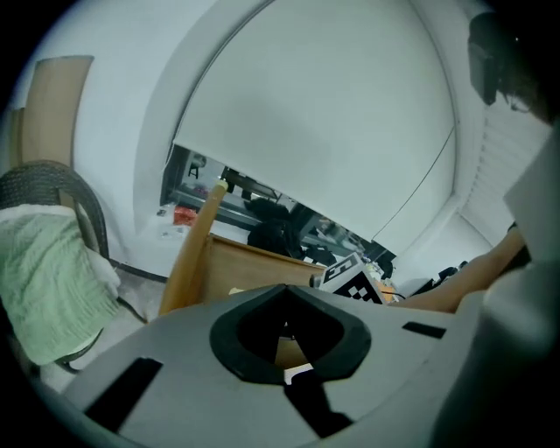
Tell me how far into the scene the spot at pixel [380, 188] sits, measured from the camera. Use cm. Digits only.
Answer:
81.8
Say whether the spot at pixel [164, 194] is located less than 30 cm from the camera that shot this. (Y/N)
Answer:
N.
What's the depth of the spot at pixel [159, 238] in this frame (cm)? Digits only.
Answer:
44.9
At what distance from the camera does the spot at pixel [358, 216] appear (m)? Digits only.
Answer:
0.938
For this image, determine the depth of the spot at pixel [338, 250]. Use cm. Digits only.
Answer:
146.7
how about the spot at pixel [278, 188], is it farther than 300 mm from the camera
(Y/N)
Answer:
Y.
